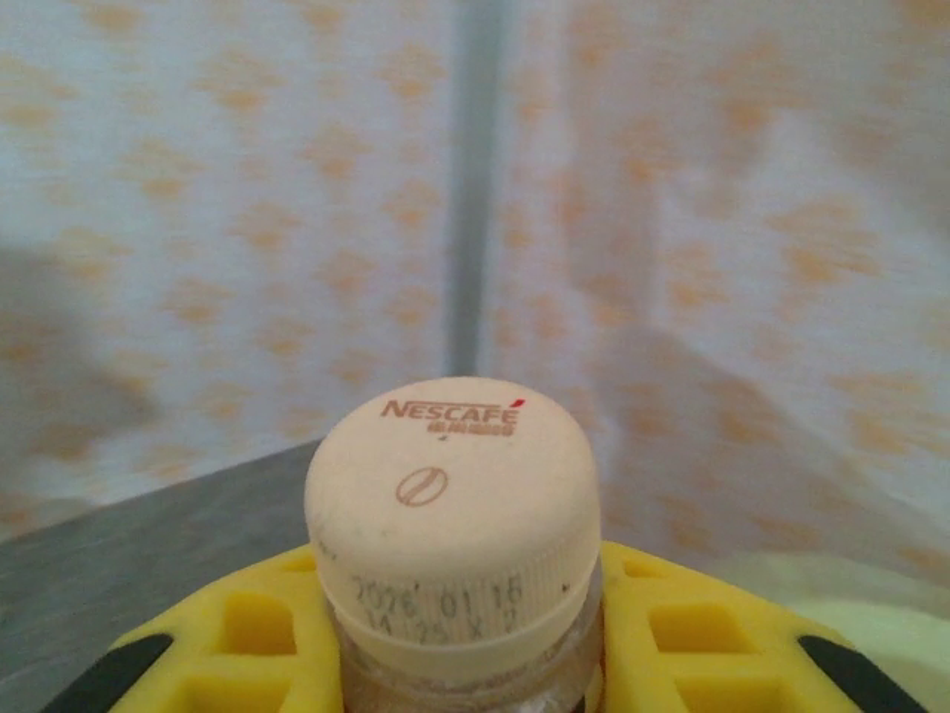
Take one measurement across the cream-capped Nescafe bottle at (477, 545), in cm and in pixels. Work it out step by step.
True size ≈ 3.2 cm
Opposite edges: (315, 548), (599, 543)
Apparent size = √((599 − 315)² + (548 − 543)²) = 284 px
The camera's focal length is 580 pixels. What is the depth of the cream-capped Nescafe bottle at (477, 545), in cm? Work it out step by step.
Distance from the camera = focal length × true size / apparent size = 580 × 3.2 / 284 = 6.5 cm
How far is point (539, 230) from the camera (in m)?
0.533
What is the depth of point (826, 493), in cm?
33.6
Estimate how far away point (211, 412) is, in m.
0.611
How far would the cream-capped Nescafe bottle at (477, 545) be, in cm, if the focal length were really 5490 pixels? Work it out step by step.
Distance from the camera = focal length × true size / apparent size = 5490 × 3.2 / 284 = 61.9 cm
